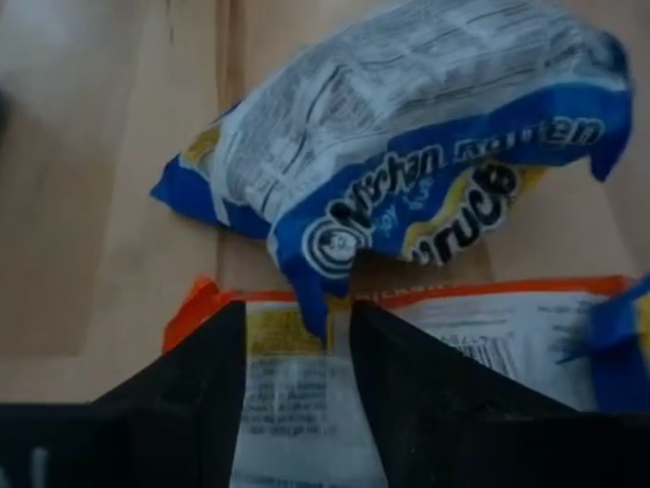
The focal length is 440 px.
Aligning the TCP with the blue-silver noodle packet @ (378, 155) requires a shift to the right.
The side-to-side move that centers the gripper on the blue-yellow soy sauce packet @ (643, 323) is 7.2 centimetres to the right.
